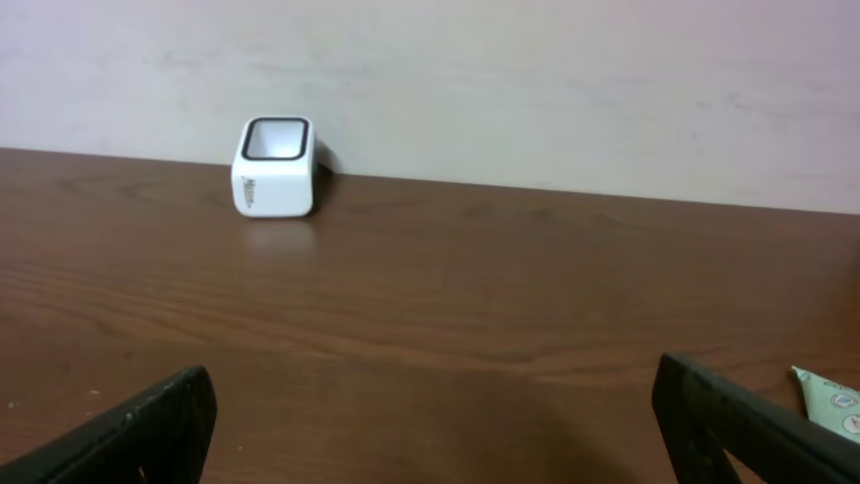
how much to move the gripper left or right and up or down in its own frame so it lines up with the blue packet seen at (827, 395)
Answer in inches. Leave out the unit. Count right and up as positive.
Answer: (11.1, -6.1)
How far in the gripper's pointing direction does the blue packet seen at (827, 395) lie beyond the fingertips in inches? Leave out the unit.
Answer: 6.4
